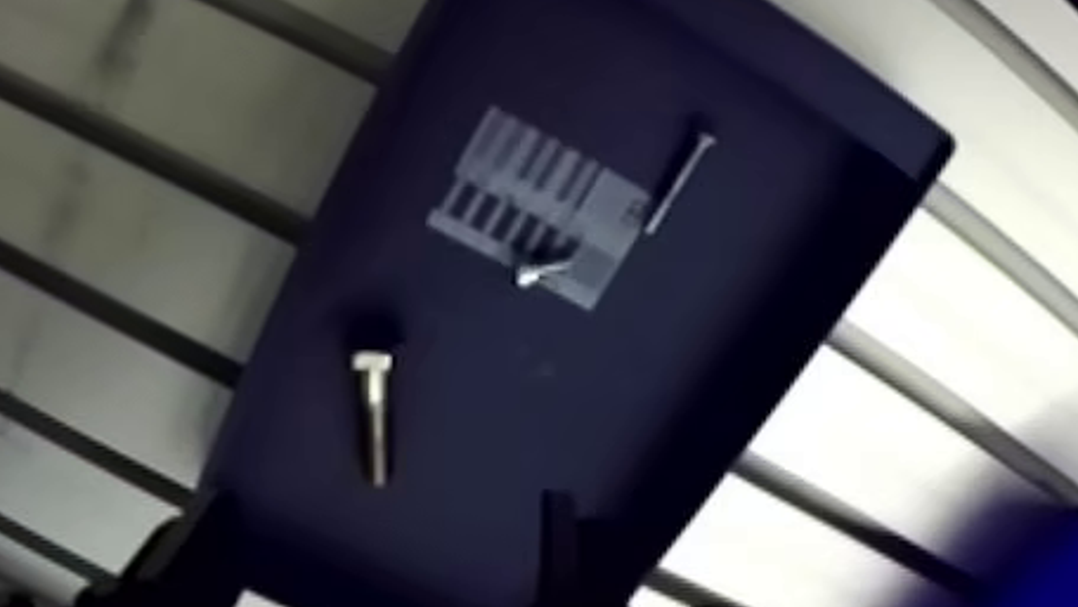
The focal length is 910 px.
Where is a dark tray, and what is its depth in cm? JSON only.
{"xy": [587, 383], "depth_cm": 25.5}
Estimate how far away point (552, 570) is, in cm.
14.2
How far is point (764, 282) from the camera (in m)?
0.241
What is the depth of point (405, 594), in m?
0.289
